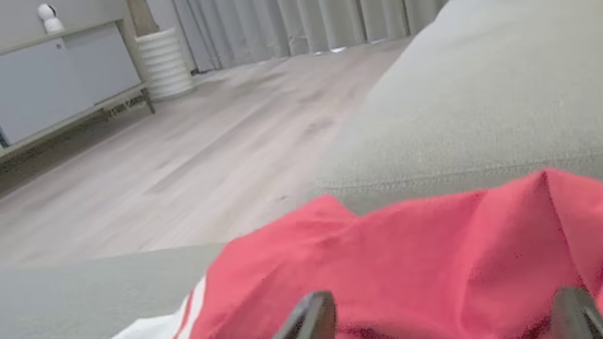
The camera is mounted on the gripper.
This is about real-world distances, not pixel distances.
What's the distance between pixel (79, 209) and pixel (227, 11)?
Answer:
Straight line: 2.46 m.
Quick one: depth of pixel (148, 133)?
Answer:
Roughly 2.82 m from the viewpoint.
Camera distance of pixel (362, 281)?
Answer:
Estimated at 0.21 m.
Quick one: depth of pixel (523, 128)?
Answer:
That's 0.56 m.
Give the 3D distance separating pixel (103, 149) and pixel (362, 281).
Answer:
Roughly 2.72 m in a straight line.
Which sits closer to the camera, pixel (79, 209) or pixel (227, 11), in this frame?
Answer:
Pixel (79, 209) is nearer.
Give me the depth of pixel (103, 149).
Answer:
About 2.78 m.
Is pixel (280, 71) more distant from the camera than 7 m?
Answer:
No.
